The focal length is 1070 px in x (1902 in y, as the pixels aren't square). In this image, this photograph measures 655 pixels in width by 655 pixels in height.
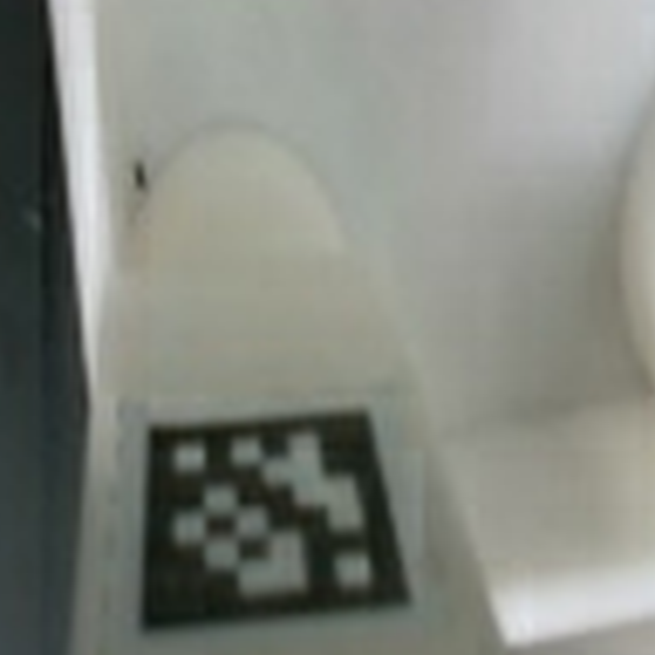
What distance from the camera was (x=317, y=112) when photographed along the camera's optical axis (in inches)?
5.54

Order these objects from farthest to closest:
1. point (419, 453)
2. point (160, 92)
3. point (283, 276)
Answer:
point (160, 92) → point (283, 276) → point (419, 453)

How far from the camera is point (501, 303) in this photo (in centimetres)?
15.0

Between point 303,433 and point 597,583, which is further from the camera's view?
point 597,583

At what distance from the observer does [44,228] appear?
0.140 m

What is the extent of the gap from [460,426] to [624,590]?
0.025 metres

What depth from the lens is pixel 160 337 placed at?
0.099m

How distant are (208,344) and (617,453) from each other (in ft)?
0.234

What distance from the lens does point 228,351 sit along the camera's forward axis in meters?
0.098

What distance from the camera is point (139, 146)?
0.138m

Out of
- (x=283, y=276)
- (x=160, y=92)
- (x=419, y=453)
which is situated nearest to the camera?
(x=419, y=453)

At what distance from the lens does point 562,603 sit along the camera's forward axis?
0.137 m

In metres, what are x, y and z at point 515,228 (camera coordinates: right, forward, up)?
(0.025, 0.148, 0.007)

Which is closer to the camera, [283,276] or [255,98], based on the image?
[283,276]

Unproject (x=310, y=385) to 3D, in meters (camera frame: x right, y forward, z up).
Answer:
(-0.001, 0.094, -0.003)

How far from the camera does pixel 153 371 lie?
0.095 metres

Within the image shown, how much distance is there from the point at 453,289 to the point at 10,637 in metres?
0.069

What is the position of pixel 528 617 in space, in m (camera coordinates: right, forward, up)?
(0.025, 0.137, -0.020)

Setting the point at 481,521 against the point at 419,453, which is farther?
the point at 481,521

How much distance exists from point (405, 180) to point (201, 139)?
0.027m

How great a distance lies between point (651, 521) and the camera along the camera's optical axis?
0.141 m

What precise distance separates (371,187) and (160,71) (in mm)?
29

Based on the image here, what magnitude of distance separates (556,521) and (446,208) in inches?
1.06
